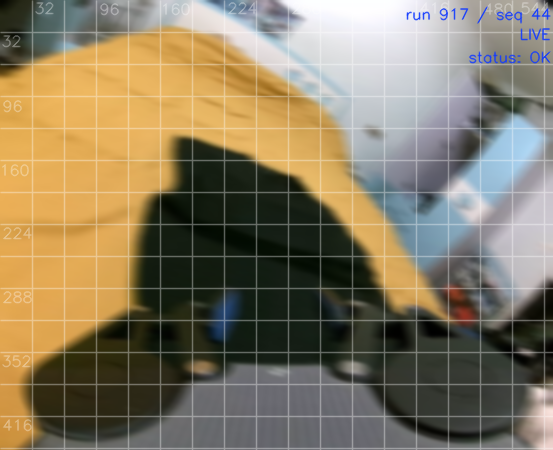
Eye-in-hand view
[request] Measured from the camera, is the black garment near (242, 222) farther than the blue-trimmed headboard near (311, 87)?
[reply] No.
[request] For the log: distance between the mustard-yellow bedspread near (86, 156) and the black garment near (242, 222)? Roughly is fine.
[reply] 273 mm.
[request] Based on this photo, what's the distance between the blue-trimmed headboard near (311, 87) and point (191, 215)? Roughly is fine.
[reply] 1928 mm.
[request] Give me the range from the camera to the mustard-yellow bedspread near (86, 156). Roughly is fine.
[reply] 276 mm.
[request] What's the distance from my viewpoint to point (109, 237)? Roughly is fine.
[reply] 228 mm.
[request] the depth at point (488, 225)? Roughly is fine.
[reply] 1539 mm.
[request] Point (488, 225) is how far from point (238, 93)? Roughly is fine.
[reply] 2045 mm.
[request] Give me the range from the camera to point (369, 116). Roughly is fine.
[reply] 2115 mm.
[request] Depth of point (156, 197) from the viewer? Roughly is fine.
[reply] 325 mm.
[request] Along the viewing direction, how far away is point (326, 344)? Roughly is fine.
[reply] 316 mm.
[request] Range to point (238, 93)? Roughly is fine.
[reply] 1283 mm.
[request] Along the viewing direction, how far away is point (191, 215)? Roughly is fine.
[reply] 352 mm.
